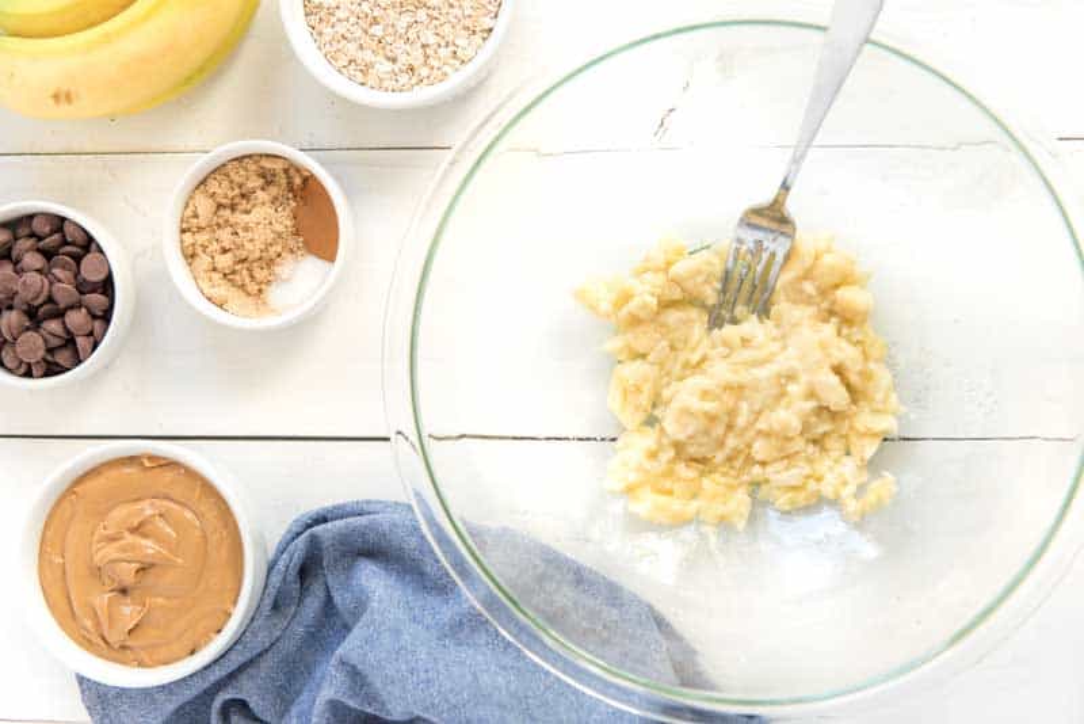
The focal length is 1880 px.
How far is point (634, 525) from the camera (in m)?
0.702
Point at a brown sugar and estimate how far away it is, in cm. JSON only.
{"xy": [244, 231], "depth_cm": 73.2}
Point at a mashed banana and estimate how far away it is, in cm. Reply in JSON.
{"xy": [744, 388], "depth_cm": 68.3}
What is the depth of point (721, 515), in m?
0.692
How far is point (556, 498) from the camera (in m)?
0.707
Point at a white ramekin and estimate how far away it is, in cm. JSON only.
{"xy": [84, 655], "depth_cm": 71.6}
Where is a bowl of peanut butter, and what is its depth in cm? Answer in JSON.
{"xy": [140, 563], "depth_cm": 70.7}
